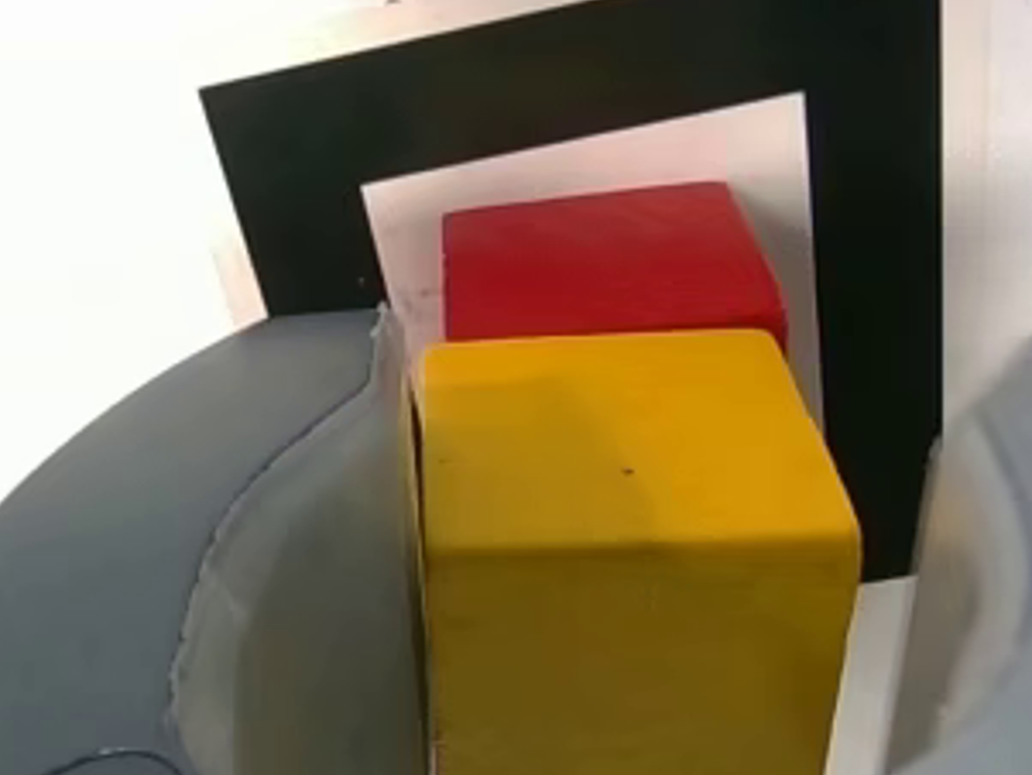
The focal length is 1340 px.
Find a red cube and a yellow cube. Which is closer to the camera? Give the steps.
Red cube: pixel (629, 258), depth ≈ 17.0 cm
Yellow cube: pixel (714, 642), depth ≈ 12.2 cm
Compare the depths: 12.2 < 17.0
Answer: yellow cube
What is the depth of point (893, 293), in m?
0.195
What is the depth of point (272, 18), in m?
0.174
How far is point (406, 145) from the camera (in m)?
0.183
